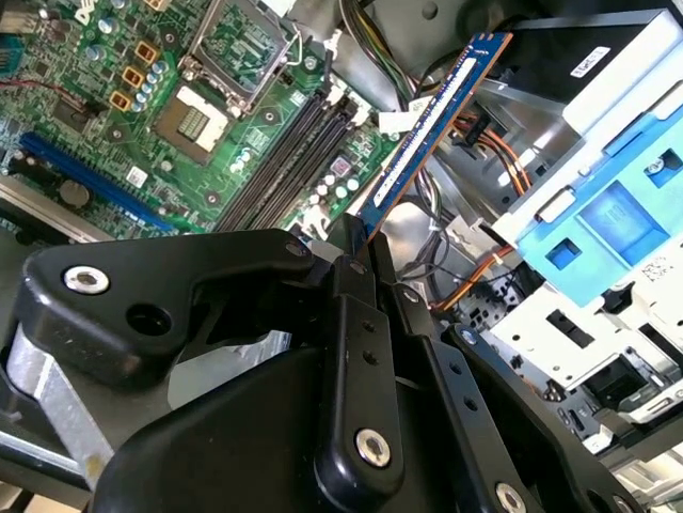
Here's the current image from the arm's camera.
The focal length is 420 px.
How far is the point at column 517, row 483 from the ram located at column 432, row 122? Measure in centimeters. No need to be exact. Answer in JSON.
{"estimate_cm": 12}

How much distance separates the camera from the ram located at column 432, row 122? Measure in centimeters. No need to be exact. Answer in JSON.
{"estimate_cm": 15}

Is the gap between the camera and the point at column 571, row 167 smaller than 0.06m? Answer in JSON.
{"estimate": false}

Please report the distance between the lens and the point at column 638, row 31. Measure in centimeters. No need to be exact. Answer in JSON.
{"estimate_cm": 14}

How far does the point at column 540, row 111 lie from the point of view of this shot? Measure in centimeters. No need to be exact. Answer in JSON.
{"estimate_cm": 17}

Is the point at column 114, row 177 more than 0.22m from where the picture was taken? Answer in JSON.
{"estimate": true}

